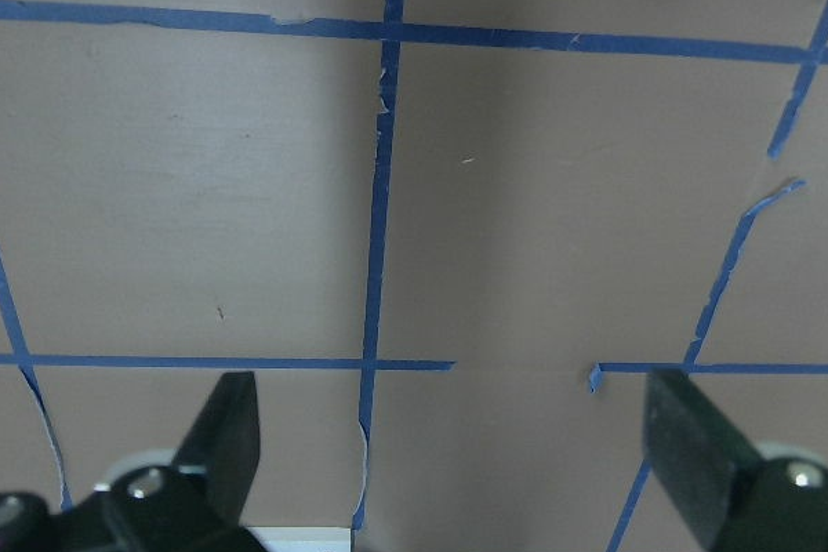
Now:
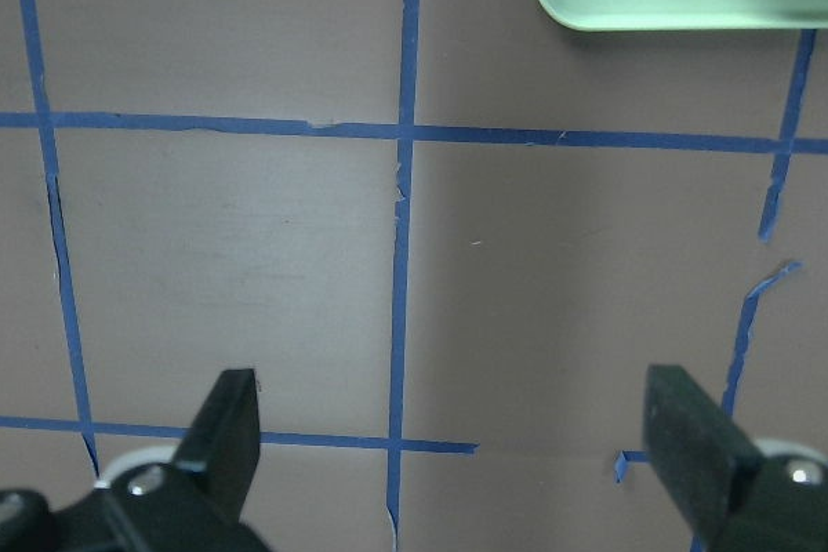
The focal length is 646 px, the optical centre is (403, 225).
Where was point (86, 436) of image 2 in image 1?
[24, 369]
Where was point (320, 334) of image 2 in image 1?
[289, 259]
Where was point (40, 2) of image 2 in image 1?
out of view
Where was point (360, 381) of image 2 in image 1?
[333, 305]
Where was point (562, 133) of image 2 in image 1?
[575, 36]
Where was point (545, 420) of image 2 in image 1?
[526, 337]
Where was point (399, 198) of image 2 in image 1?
[382, 109]
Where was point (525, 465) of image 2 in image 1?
[501, 379]
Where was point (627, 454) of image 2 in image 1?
[602, 366]
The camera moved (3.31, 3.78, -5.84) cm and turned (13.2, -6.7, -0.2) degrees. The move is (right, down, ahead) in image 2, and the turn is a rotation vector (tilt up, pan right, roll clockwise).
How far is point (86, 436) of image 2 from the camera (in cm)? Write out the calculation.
Same point in image 1: (24, 369)
Lens distortion: small
Corrected for the turn = (24, 369) rotated by (-13.2, 6.7, 0.2) degrees = (94, 521)
Shift in y = 521 - 436 = 85 px
Pixels from centre = 521 - 225 = 296 px
Depth = (focal length * move down - pixels from centre * move ahead) / shift = (646 * 3.78 - 296 * (-5.84)) / 85 = (2441.88 - (-1728.64)) / 85 = 4170.52 / 85 = 49.1 cm
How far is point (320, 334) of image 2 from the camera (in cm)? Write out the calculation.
Same point in image 1: (289, 259)
Lens distortion: small
Corrected for the turn = (289, 259) rotated by (-13.2, 6.7, 0.2) degrees = (363, 411)
Shift in y = 411 - 334 = 77 px
Pixels from centre = 411 - 225 = 186 px
Depth = (focal length * move down - pixels from centre * move ahead) / shift = (646 * 3.78 - 186 * (-5.84)) / 77 = (2441.88 - (-1086.24)) / 77 = 3528.12 / 77 = 45.8 cm
